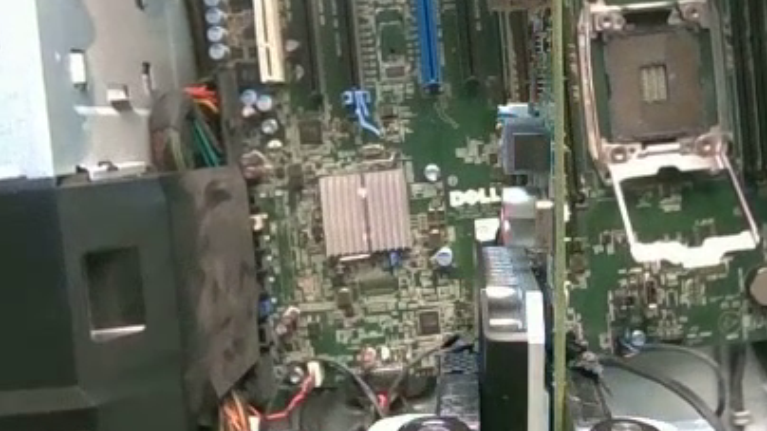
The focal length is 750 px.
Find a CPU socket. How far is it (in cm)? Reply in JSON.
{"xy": [654, 69], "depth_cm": 39.5}
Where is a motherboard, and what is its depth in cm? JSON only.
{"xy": [395, 135], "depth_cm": 39.4}
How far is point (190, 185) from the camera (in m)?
0.300
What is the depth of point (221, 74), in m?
0.375
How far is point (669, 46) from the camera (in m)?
0.394
